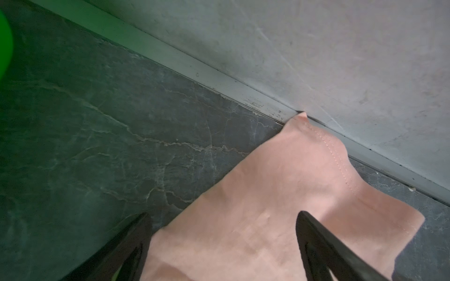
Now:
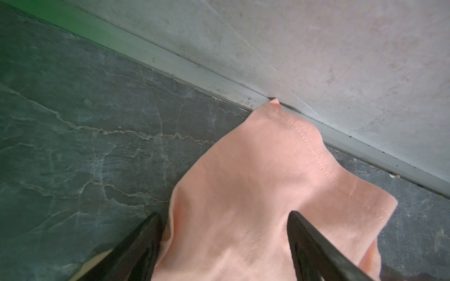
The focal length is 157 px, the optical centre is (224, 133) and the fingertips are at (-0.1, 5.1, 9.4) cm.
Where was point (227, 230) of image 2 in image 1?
[262, 231]
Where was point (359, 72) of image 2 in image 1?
[392, 96]
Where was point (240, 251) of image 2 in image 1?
[272, 251]
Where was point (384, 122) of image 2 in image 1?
[408, 139]
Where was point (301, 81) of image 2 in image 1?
[334, 99]
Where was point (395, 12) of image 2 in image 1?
[440, 52]
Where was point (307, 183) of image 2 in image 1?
[333, 194]
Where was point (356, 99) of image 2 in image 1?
[384, 118]
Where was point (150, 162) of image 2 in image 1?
[202, 171]
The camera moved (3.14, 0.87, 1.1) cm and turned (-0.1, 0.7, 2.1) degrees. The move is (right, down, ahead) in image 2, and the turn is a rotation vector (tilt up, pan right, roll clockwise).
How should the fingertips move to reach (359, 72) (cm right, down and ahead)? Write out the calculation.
Same point in image 1: (392, 96)
Lens distortion: small
Without the rotation = (392, 96) rotated by (0.1, -0.7, -2.1) degrees = (387, 90)
Shift in x = 387 - 359 = 28 px
Pixels from centre = 387 - 224 = 163 px
Depth = (focal length * move right - pixels from centre * move ahead) / shift = (157 * 3.14 - 163 * 1.1) / 28 = (492.98 - 179.3) / 28 = 313.68 / 28 = 11.2 cm
Right of the camera ≈ 9.6 cm
Down from the camera ≈ -4.1 cm
Offset = (right, down, depth) - fingertips = (9.6, -4.1, 11.2) - (-0.1, 5.1, 9.4) = (9.7, -9.2, 1.8) cm
Is that point where the fingertips would close? no
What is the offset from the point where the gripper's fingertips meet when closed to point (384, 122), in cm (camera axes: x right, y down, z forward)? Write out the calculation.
Same point in image 1: (408, 139)
Lens distortion: small
Without the rotation = (408, 139) rotated by (0.1, -0.7, -2.1) degrees = (404, 132)
Shift in x = 404 - 384 = 20 px
Pixels from centre = 404 - 224 = 180 px
Depth = (focal length * move right - pixels from centre * move ahead) / shift = (157 * 3.14 - 180 * 1.1) / 20 = (492.98 - 198) / 20 = 294.98 / 20 = 14.7 cm
Right of the camera = (x - centre x) * depth / focal length = (384 - 224) * 14.7 / 157 = 15.0 cm
Down from the camera = (y - centre y) * depth / focal length = (122 - 133) * 14.7 / 157 = -1.0 cm
Offset = (right, down, depth) - fingertips = (15.0, -1.0, 14.7) - (-0.1, 5.1, 9.4) = (15.1, -6.1, 5.3) cm
Is that point where the fingertips would close? no
